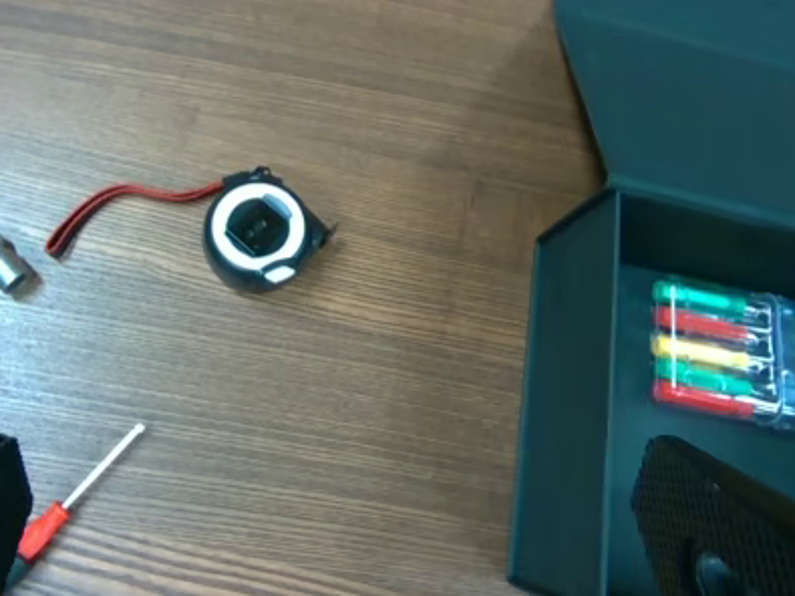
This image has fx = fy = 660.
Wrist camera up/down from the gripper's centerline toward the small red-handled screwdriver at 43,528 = down
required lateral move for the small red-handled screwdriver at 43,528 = left
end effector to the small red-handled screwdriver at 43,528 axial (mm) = 128
